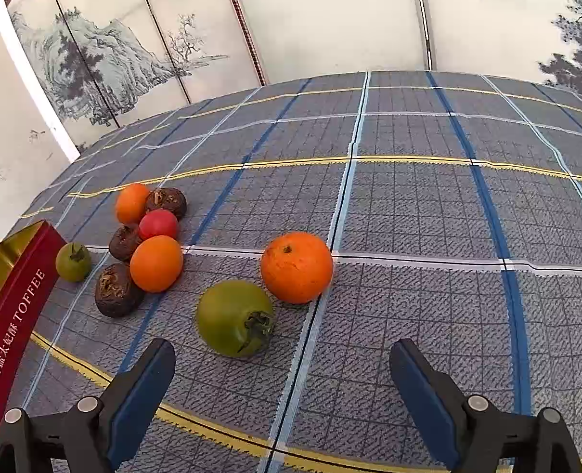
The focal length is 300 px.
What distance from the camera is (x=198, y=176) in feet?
0.962

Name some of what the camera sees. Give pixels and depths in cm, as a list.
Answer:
- green fruit (235,319): 12.1 cm

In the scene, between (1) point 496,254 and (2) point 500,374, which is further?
(1) point 496,254

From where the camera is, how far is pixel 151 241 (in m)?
0.176

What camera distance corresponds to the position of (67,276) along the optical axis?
207mm

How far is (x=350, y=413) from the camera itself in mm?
105

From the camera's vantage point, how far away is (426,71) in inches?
16.32

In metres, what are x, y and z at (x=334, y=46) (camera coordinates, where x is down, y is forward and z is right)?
(-0.523, 0.688, 0.120)

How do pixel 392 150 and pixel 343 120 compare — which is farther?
pixel 343 120

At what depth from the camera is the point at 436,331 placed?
121mm

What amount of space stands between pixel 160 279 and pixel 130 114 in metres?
1.426

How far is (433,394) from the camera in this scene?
0.226 feet

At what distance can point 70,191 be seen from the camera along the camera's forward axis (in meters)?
0.432

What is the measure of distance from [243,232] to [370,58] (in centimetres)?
72.7

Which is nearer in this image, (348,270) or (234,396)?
(234,396)

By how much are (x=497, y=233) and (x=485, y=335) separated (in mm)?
72

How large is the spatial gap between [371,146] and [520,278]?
172 mm

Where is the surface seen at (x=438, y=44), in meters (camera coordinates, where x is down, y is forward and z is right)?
(-0.509, 0.583, 0.382)
